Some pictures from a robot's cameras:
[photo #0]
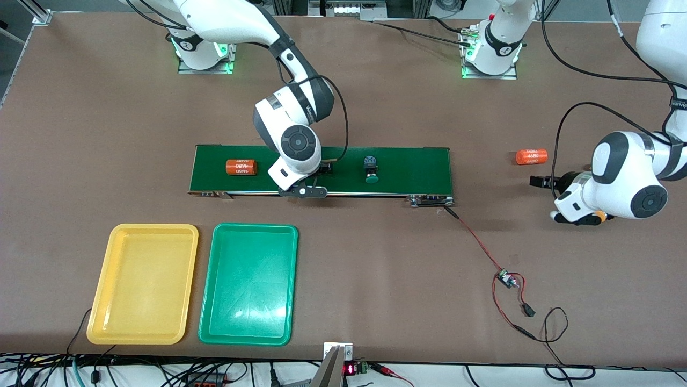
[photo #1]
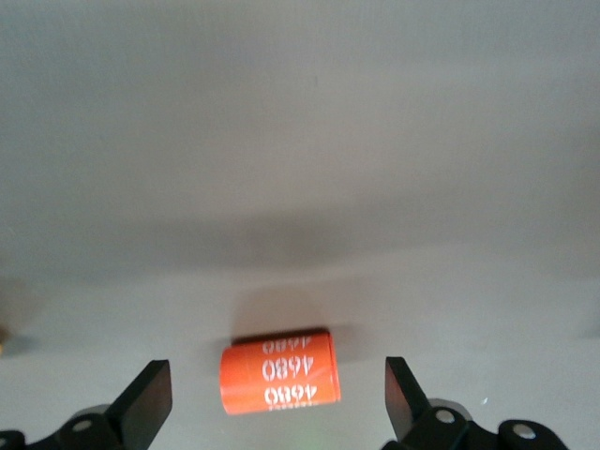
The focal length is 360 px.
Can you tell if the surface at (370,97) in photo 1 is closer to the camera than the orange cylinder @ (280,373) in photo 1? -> Yes
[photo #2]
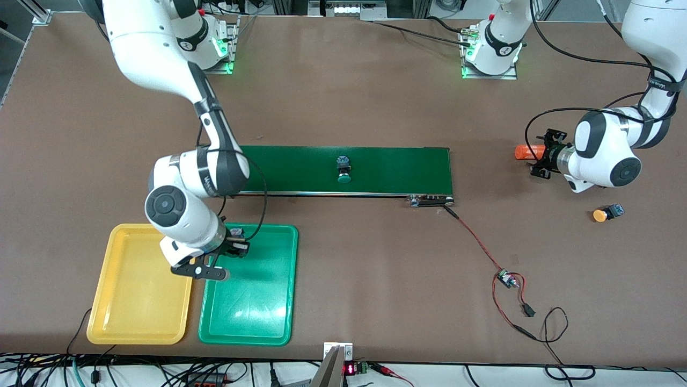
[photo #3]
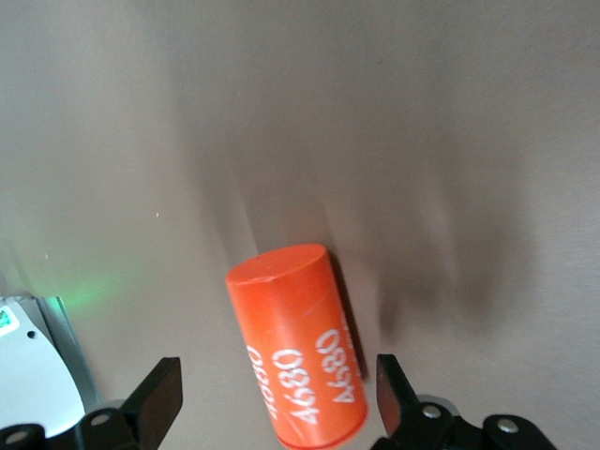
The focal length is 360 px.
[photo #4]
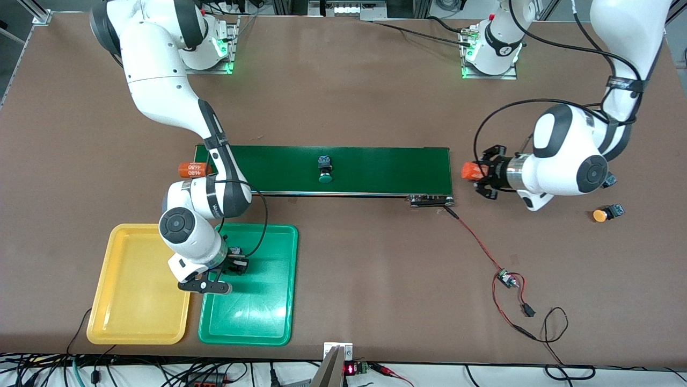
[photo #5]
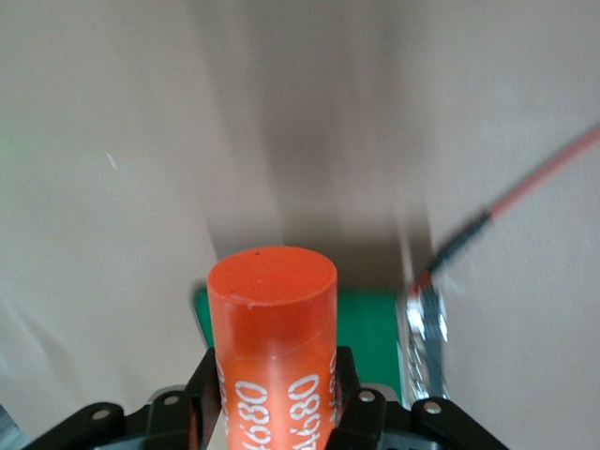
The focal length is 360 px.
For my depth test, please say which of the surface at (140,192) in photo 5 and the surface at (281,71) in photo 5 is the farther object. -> The surface at (140,192) in photo 5
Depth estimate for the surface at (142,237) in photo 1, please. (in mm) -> Roughly 214 mm
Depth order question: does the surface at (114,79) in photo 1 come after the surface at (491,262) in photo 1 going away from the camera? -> No
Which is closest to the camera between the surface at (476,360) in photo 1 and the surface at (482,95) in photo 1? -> The surface at (482,95) in photo 1
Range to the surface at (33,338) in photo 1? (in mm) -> Roughly 257 mm
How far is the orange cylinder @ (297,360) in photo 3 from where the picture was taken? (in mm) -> Roughly 136 mm
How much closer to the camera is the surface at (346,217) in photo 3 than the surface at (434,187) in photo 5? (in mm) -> 88 mm
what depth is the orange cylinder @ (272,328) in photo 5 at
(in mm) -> Roughly 103 mm
